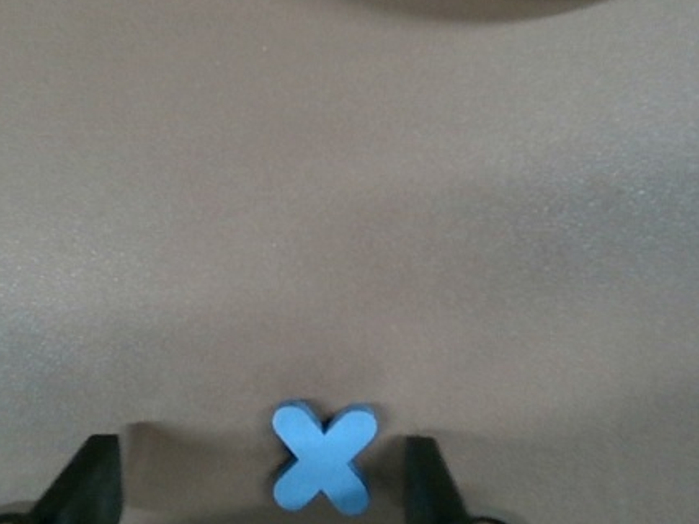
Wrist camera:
- What's the depth to the spot at (157, 260)? Tell me briefly.
- Maybe 153 millimeters.
- What distance is the spot at (151, 41) from the camera at? Tell me briefly.
- Roughly 154 millimeters from the viewpoint.
- What distance is the spot at (49, 115) from the camera at? Tell me briefly.
- Roughly 154 millimeters.
- Can you tell how far the spot at (276, 288) is from the camera? Tell me briefly.
- 153 millimeters from the camera.
- What distance separates the spot at (276, 288) from the spot at (157, 260)? Tell me briefly.
- About 30 millimeters apart.
